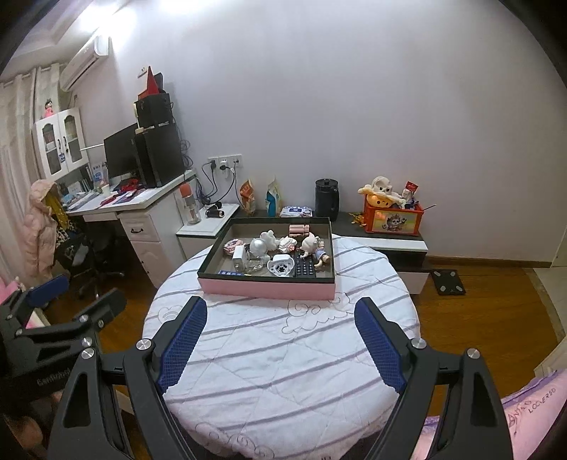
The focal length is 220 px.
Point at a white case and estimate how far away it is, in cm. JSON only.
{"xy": [281, 266], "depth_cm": 46.4}
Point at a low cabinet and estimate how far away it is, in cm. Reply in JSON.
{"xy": [386, 244], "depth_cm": 104.0}
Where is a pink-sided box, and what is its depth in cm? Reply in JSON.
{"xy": [266, 289], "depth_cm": 42.3}
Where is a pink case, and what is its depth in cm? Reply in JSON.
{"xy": [298, 229], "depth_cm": 56.1}
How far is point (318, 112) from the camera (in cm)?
105.9
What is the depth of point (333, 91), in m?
0.97
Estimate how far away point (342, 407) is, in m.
0.24
